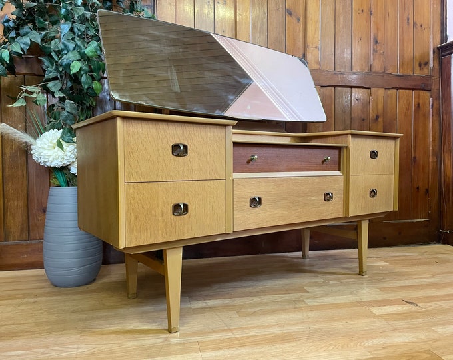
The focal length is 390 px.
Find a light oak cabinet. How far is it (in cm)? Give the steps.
Location: (223, 185)
Endpoints: (79, 191), (396, 180)
Size in the image = √((396 - 79)² + (191 - 180)²) = 317 px
Real size ≈ 120.0 cm
Depth = focal length · real size / size in the image = 390 · 120.0 / 317 = 147.6 cm
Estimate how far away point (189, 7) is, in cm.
215.9
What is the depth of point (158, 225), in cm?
133.8
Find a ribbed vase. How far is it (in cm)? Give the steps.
Location: (68, 243)
Endpoints: (57, 187), (77, 285)
Size in the image = √((77 - 57)² + (285 - 187)²) = 100 px
Real size ≈ 46.7 cm
Depth = focal length · real size / size in the image = 390 · 46.7 / 100 = 182.1 cm
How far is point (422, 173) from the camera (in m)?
2.596
